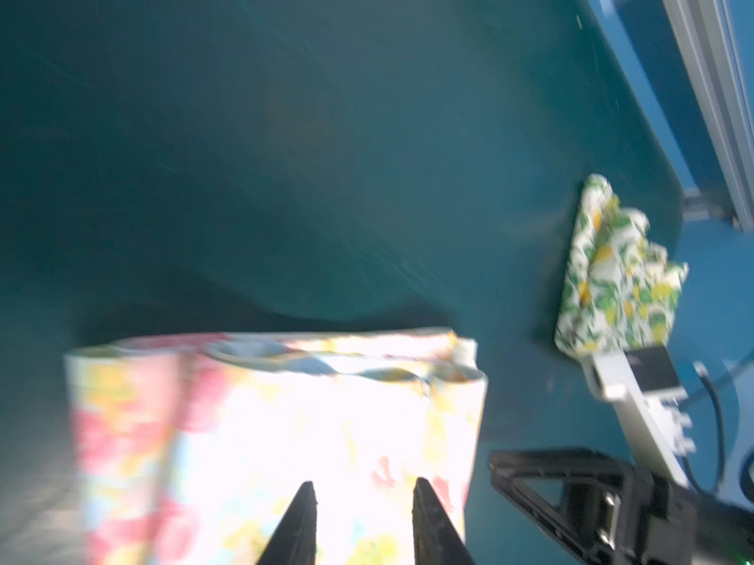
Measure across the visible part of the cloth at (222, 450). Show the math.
Physical span: about 21.5 cm
Edge pixels: (78, 454), (476, 444)
Span in pixels = sqrt((476 - 78)^2 + (454 - 444)^2) = 398 px
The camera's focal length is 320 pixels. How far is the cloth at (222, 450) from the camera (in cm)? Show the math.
Distance from the camera = focal length * physical span / span in pixels = 320 * 21.5 / 398 = 17.3 cm
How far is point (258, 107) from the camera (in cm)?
16.8
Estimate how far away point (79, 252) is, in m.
0.14
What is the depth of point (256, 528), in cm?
15.5
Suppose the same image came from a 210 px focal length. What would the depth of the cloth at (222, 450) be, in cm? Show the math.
Distance from the camera = focal length * physical span / span in pixels = 210 * 21.5 / 398 = 11.3 cm
